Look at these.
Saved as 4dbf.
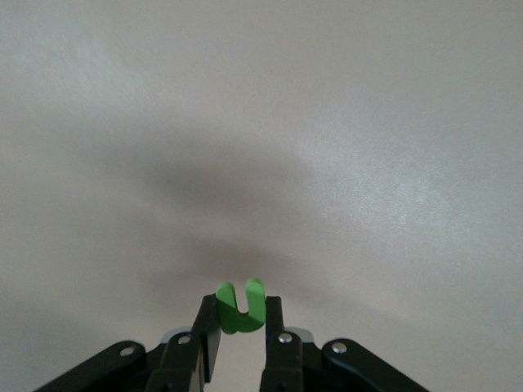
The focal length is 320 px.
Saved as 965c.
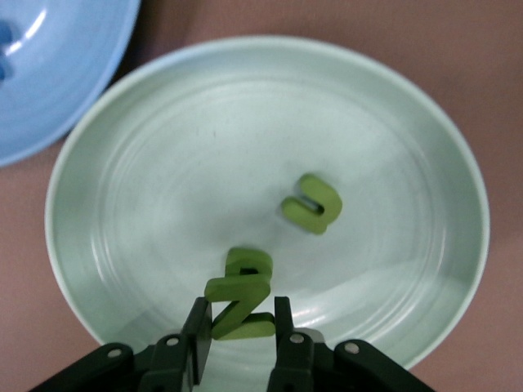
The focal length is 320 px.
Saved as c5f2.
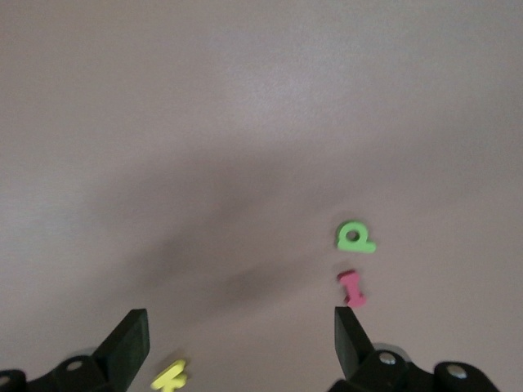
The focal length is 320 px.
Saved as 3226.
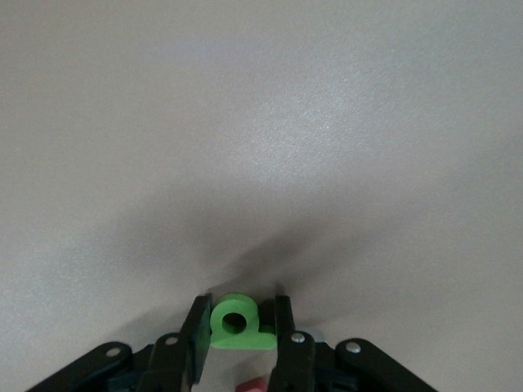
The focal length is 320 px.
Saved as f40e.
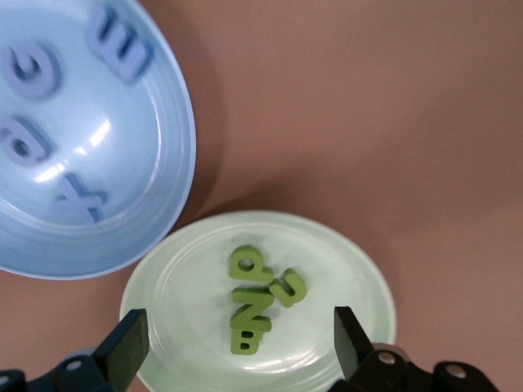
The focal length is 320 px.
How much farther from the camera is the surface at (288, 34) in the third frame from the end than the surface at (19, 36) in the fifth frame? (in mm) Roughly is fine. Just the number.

47

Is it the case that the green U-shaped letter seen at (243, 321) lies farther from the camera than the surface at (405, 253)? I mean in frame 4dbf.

No.

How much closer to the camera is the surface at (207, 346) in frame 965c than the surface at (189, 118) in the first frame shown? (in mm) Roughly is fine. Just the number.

68

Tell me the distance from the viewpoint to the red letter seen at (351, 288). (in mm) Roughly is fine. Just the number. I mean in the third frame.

268

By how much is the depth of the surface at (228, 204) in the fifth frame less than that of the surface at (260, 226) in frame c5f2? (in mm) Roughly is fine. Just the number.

40

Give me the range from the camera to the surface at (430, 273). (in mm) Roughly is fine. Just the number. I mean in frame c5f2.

274

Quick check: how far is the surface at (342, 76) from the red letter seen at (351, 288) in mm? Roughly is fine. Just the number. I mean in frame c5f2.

172

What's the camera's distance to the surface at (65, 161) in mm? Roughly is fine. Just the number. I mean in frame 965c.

124

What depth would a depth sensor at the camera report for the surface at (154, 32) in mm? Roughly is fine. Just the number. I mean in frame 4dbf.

210

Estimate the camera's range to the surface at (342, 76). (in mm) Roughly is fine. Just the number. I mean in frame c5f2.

240

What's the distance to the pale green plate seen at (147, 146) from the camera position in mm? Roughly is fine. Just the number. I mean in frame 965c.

141

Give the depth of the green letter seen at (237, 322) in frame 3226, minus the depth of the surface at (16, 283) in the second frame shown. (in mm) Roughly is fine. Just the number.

-35

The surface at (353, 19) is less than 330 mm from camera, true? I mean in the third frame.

Yes.

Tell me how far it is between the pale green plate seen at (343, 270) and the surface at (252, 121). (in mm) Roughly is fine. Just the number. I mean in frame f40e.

123

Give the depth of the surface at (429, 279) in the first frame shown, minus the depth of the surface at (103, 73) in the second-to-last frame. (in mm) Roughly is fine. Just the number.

54

